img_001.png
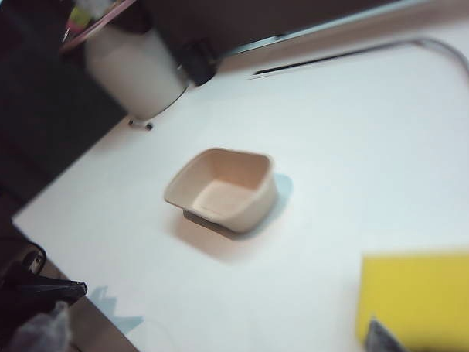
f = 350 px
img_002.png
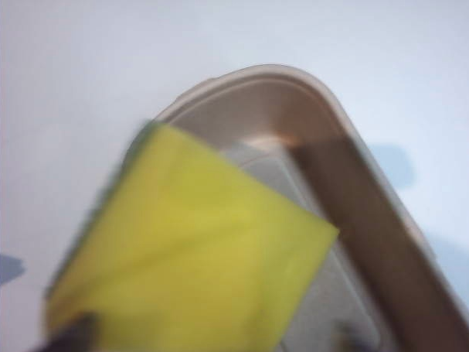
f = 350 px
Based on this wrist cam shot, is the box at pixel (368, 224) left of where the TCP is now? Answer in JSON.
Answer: {"answer": false}
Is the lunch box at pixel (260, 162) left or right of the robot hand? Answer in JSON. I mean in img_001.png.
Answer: {"answer": "right"}
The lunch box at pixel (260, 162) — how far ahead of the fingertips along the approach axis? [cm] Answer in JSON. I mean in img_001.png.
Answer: {"answer_cm": 35.2}
